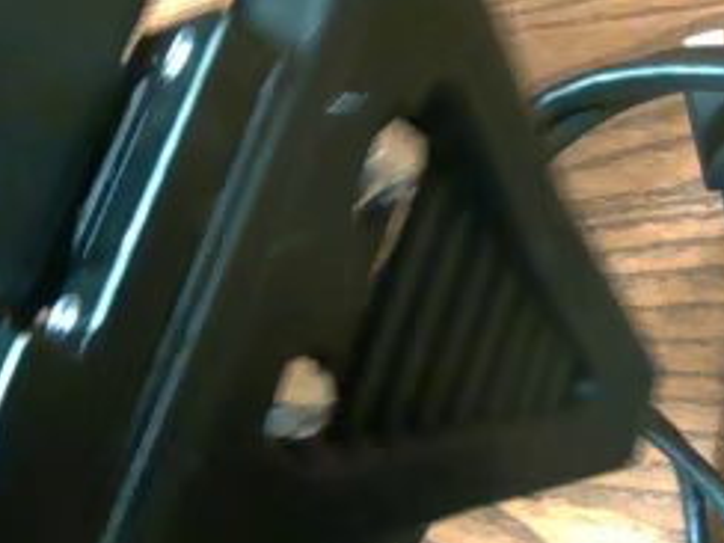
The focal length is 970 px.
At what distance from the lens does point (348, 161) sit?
8.3cm

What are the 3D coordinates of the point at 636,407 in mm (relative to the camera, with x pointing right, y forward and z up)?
(35, 120, -17)

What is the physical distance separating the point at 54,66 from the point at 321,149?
2.3 cm

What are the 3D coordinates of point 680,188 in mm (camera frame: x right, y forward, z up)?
(75, 222, 20)

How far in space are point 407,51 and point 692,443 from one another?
0.503 ft

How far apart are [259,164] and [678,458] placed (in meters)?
0.151

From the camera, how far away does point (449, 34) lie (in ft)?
0.285

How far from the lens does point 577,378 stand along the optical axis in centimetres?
11.5

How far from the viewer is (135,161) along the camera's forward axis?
78mm

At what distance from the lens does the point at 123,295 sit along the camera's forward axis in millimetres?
74

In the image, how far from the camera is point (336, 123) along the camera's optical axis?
0.266 ft

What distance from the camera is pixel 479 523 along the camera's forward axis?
9.76 inches

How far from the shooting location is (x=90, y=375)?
0.243ft

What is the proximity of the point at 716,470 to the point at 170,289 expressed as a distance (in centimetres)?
15.6

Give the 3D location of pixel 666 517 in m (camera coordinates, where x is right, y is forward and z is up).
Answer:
(0.067, 0.210, -0.054)

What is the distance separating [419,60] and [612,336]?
4.7cm

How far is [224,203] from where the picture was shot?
0.078 m
